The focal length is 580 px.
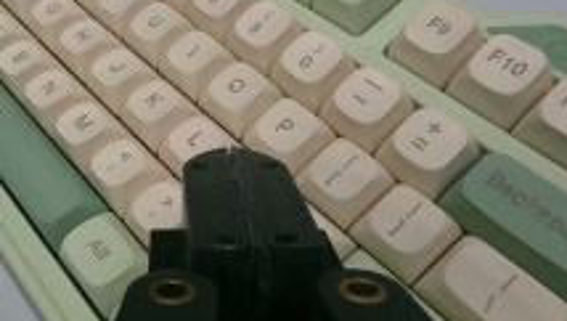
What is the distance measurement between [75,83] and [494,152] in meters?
0.115

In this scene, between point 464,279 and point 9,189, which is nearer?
point 464,279

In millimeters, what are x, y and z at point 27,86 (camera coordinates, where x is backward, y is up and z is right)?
(-164, 23, -77)

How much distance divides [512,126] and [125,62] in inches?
4.10

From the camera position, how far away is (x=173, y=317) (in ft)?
0.208

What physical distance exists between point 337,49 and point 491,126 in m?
0.042

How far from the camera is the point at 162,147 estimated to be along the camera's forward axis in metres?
0.152

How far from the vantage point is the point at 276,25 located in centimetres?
16.4

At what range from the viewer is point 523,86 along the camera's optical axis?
0.476 ft

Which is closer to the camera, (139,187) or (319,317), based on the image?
(319,317)

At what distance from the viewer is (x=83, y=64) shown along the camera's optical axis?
6.69 inches

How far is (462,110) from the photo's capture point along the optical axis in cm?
15.3

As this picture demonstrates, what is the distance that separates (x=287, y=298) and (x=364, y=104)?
82 millimetres

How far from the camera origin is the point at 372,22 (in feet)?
0.557

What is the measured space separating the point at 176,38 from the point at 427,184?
83 millimetres

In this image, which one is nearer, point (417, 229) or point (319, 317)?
point (319, 317)

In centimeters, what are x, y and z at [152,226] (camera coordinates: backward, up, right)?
(-13.8, -1.6, -3.2)

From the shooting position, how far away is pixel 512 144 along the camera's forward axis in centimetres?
14.6

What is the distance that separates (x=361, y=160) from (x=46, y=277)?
0.083 meters

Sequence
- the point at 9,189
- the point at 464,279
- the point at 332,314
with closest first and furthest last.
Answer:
the point at 332,314, the point at 464,279, the point at 9,189

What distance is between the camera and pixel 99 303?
0.428ft

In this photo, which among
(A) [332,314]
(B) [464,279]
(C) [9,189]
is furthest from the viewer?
(C) [9,189]

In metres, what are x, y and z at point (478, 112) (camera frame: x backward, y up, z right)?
(-0.153, 0.012, 0.047)
